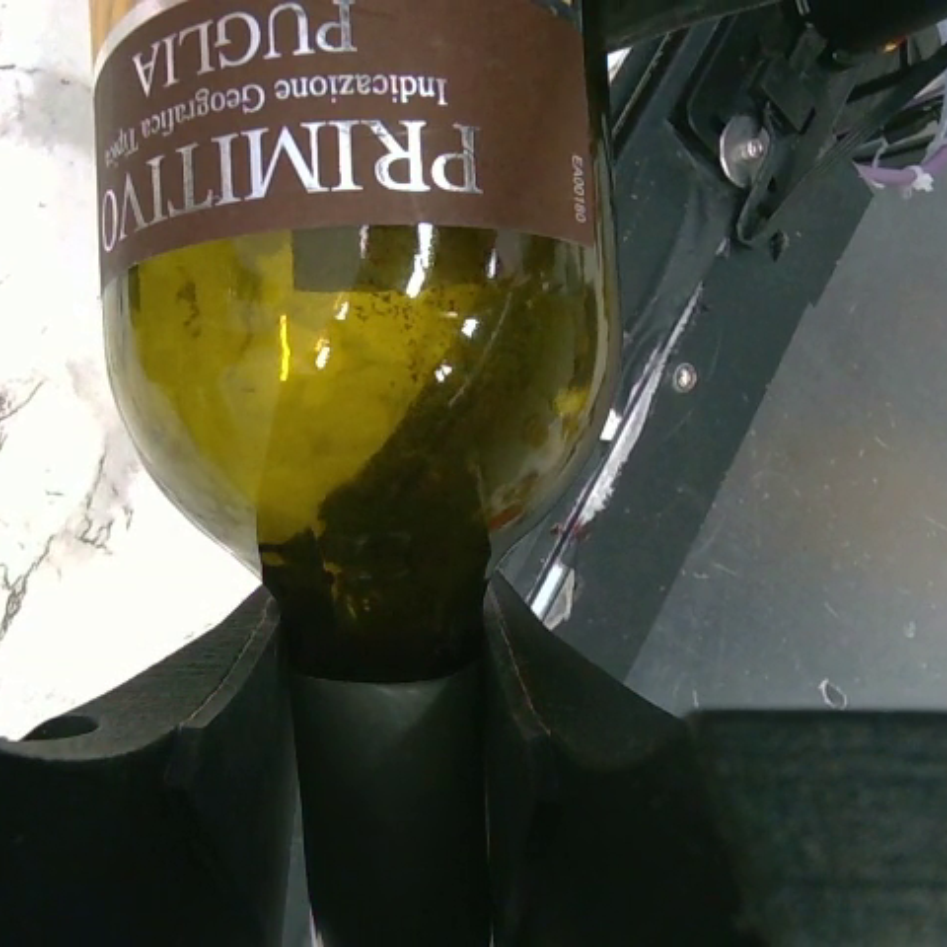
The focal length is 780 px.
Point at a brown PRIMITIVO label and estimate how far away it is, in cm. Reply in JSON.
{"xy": [251, 117], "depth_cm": 8.0}
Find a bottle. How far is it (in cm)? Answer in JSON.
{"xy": [356, 265], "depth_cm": 8.1}
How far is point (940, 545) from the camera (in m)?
0.42
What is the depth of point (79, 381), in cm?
23.1
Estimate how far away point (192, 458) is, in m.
0.09
